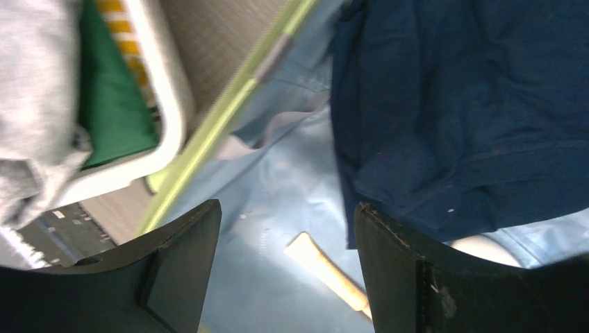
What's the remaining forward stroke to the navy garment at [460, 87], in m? 0.109
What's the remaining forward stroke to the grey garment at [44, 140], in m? 0.058
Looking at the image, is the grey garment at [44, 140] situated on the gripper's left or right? left
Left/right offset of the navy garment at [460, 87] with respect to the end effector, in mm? 131 to the right
